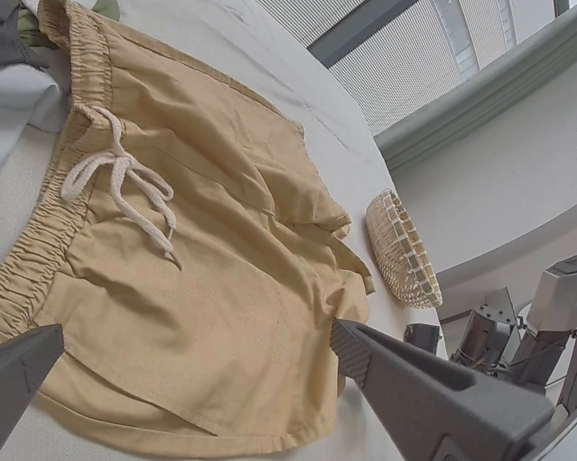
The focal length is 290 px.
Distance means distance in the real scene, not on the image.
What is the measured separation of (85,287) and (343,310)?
0.286m

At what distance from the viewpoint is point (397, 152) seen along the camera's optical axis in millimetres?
1945

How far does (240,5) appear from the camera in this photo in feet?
2.172

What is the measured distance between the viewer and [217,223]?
25.4 centimetres

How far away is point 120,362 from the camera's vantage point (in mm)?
143

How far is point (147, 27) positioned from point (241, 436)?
45.7cm

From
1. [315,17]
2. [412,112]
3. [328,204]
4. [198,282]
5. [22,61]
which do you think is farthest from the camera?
[412,112]

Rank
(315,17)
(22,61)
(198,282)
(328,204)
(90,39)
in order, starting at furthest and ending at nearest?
(315,17), (328,204), (198,282), (90,39), (22,61)

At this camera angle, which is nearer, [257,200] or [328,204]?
[257,200]

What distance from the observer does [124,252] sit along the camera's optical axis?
6.69 inches

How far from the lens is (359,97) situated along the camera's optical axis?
1.577 meters

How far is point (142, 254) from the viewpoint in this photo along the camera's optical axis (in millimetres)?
184

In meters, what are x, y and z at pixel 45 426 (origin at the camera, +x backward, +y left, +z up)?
(-0.102, 0.114, -0.113)

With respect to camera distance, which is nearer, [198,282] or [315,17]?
[198,282]

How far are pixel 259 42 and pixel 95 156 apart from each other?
0.612 metres

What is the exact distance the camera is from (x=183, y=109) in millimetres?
193

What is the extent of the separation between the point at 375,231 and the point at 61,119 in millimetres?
564

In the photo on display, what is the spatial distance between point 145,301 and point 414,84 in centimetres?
187.7

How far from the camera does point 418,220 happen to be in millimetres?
2020

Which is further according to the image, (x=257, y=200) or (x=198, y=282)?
(x=257, y=200)

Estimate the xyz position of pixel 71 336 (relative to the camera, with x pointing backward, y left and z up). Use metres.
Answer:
(-0.122, 0.110, -0.062)

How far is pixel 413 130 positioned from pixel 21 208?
1.992 meters

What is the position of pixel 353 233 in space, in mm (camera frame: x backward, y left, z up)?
(-560, -121, -7)
